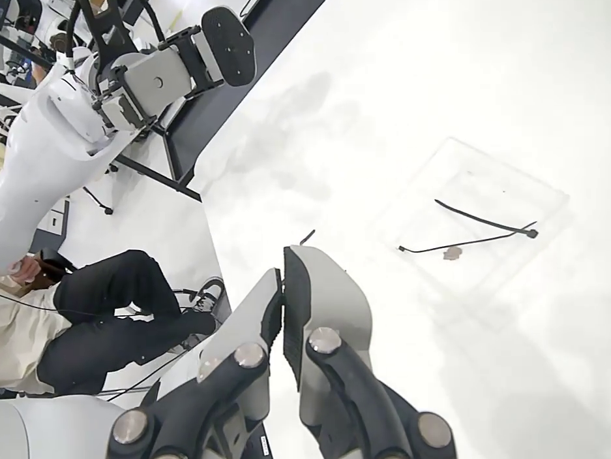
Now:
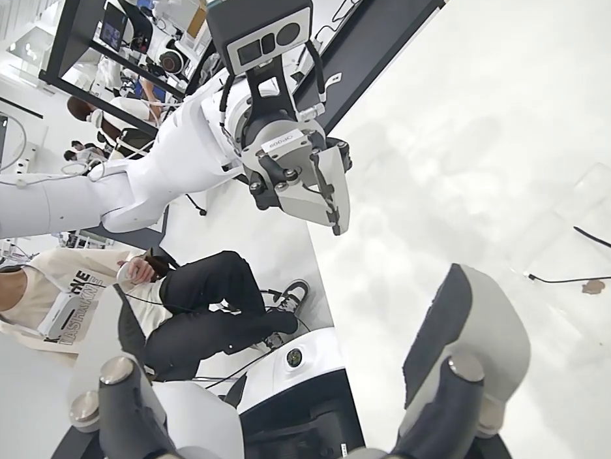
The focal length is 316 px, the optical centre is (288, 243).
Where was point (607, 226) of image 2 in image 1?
[462, 196]
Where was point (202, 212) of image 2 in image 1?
[107, 211]
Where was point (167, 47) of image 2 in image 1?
[59, 29]
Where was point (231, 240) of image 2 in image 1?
[141, 240]
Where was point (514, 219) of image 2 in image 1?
[387, 196]
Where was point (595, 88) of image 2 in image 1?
[454, 71]
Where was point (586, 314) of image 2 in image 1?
[449, 279]
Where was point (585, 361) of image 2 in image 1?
[448, 322]
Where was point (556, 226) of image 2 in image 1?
[420, 200]
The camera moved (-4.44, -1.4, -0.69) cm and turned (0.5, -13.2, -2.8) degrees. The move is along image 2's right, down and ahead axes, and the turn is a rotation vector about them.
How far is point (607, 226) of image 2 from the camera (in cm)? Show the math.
In image 1: (462, 196)
Lens distortion: too large to triangulate
Estimated depth ≈ 21.7 cm
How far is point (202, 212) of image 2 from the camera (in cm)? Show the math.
In image 1: (107, 211)
Lens distortion: small
Corrected for the turn = (107, 211) rotated by (-0.5, 13.2, 2.8) degrees = (195, 210)
Shift in x = 195 - 202 = -7 px, too small to triangulate
Estimated depth ≈ 258.3 cm
